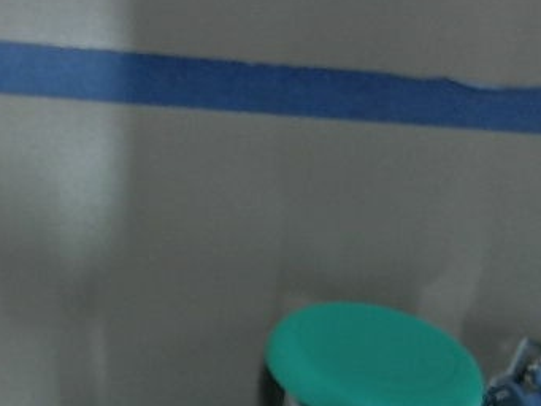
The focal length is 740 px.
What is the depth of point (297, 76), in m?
0.149
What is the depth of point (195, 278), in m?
0.159
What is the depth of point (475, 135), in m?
0.153
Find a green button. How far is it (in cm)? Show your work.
Position in the image: (373, 368)
Endpoints: (268, 342), (481, 395)
Span in the image = √((481 − 268)² + (395 − 342)²) = 219 px
Physical span ≈ 3.9 cm
Depth = focal length × physical span ÷ span in the image = 740 × 3.9 ÷ 219 = 13.2 cm
